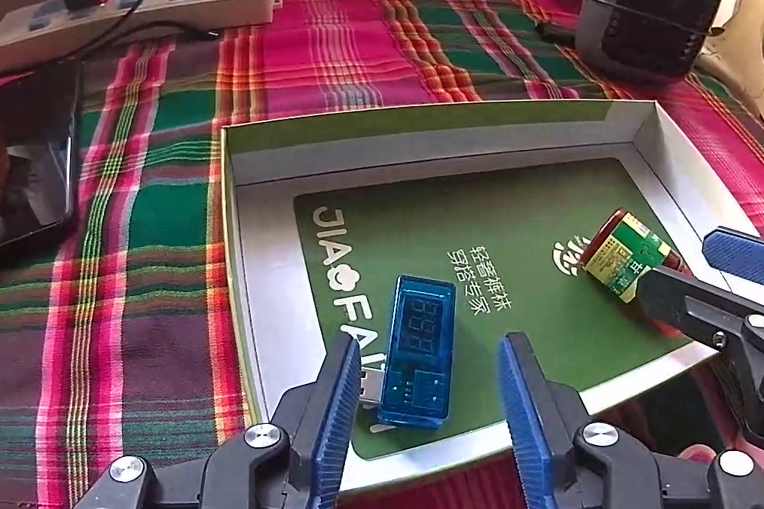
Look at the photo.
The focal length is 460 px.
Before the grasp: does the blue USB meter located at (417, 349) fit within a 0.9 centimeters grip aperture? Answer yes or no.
no
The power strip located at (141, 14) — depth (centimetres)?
26.4
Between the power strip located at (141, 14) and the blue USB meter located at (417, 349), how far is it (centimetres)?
30.3
